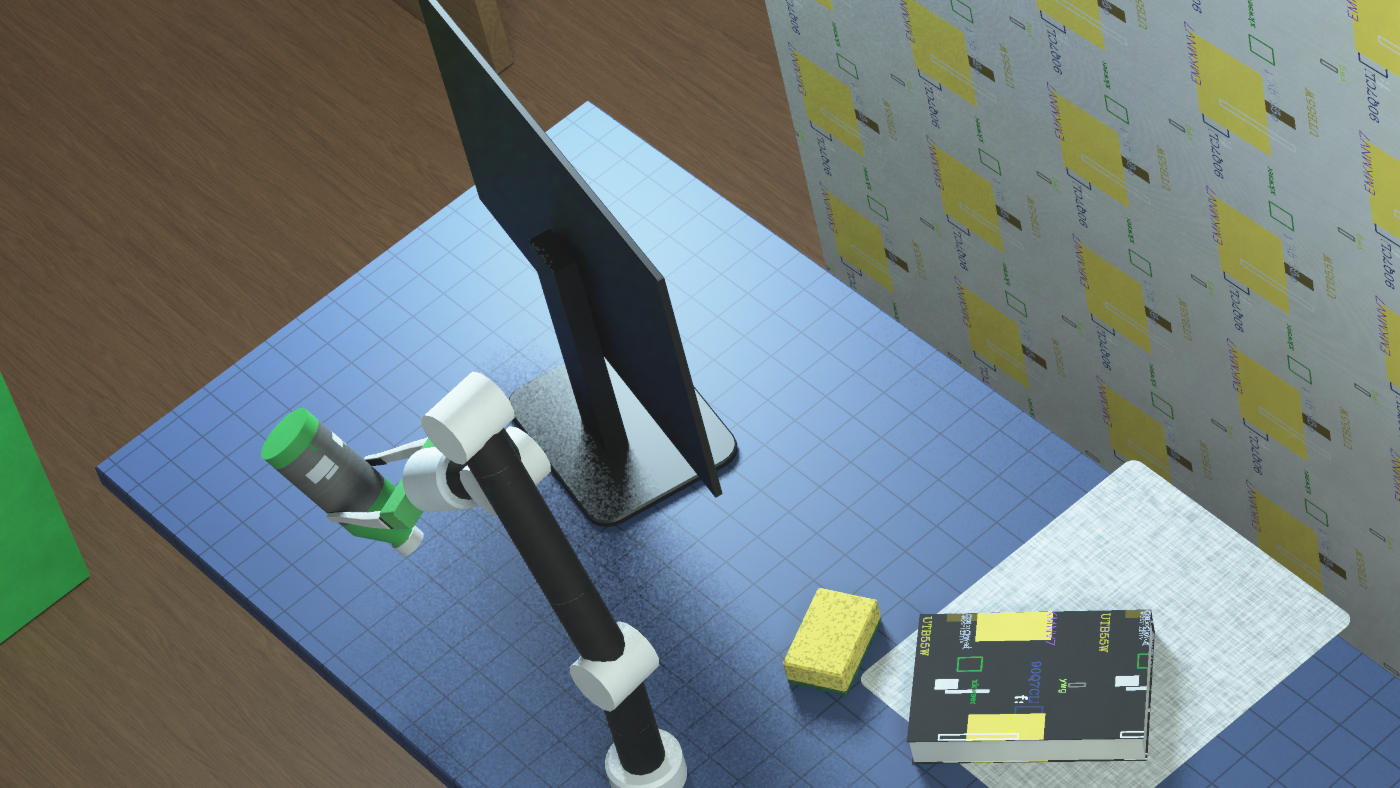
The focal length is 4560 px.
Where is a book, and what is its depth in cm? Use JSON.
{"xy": [1032, 687], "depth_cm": 425.8}
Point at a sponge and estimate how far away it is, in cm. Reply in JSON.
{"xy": [832, 641], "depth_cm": 434.0}
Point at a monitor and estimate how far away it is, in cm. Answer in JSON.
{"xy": [598, 305], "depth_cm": 439.8}
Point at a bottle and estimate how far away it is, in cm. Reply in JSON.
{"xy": [333, 475], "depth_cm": 432.4}
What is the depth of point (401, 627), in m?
4.488
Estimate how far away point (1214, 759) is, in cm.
421.1
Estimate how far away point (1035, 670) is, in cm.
427.1
